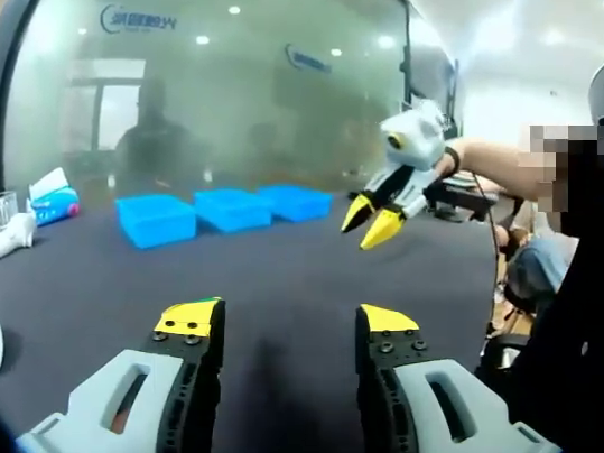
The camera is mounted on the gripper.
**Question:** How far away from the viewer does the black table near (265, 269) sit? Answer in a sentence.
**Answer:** The depth at the black table near (265, 269) is 325 millimeters.

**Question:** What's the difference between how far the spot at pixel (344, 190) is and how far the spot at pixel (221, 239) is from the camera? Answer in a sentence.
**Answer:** The depth offset of the spot at pixel (344, 190) relative to the spot at pixel (221, 239) is 637 millimeters.

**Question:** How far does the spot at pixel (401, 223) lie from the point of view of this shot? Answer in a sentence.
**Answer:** The spot at pixel (401, 223) lies at roughly 284 millimeters from the camera.

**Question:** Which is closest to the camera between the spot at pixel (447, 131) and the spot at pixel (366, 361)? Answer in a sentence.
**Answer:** The nearer to the camera, of the spot at pixel (447, 131) and the spot at pixel (366, 361), is the spot at pixel (366, 361).

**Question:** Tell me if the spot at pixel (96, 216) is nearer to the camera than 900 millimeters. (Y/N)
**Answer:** Y

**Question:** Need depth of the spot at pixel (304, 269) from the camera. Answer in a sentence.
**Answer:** The picture puts the spot at pixel (304, 269) at a depth of 331 millimeters.

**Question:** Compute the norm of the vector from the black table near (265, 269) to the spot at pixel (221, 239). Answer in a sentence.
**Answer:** Going straight from the black table near (265, 269) to the spot at pixel (221, 239) covers 148 millimeters.

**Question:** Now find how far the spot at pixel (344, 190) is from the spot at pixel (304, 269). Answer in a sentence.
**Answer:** The spot at pixel (304, 269) and the spot at pixel (344, 190) are 791 millimeters apart.

